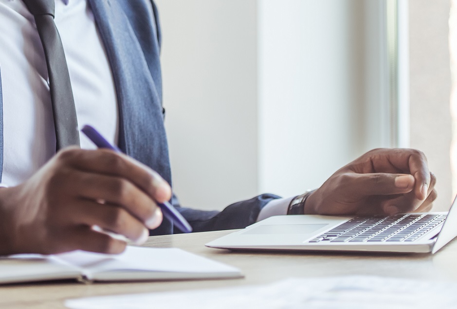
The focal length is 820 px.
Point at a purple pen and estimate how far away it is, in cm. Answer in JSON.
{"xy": [163, 205], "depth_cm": 75.4}
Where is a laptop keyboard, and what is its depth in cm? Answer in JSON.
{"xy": [382, 228], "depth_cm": 98.0}
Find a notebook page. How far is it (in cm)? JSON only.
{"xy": [145, 262], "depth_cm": 81.6}
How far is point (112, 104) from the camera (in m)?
1.374
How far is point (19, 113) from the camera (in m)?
1.189
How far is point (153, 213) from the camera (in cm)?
74.4
